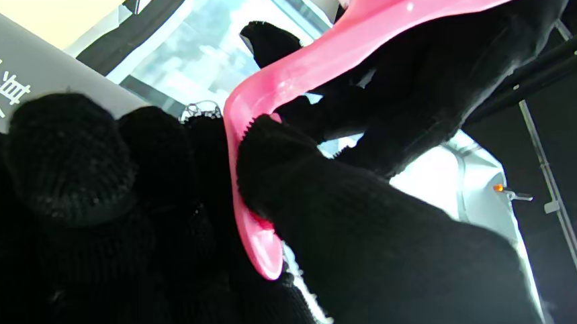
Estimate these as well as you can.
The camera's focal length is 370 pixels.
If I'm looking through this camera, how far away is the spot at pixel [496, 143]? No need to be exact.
354 centimetres
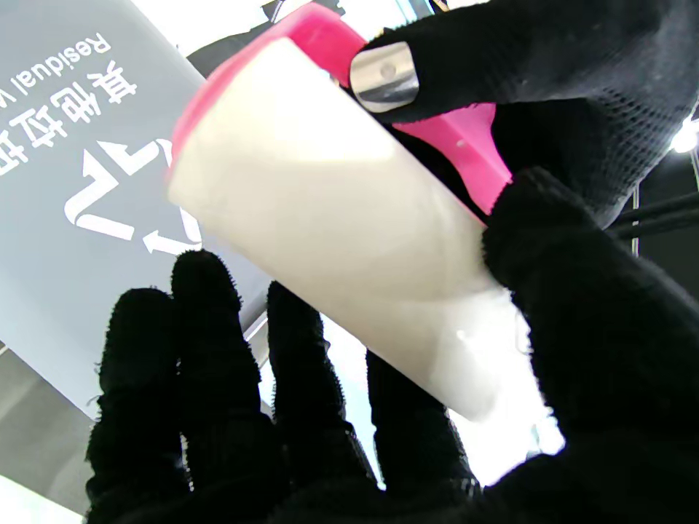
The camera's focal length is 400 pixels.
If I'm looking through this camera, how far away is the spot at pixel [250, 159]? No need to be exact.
8 centimetres
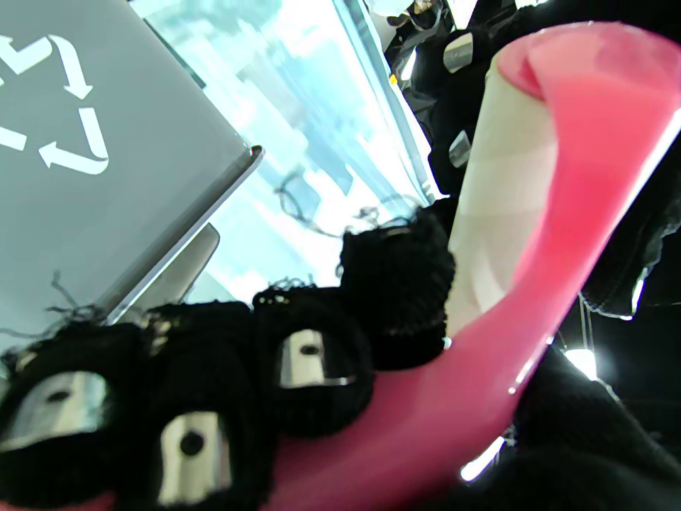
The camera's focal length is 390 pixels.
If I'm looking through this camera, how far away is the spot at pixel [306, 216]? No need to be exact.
74 centimetres
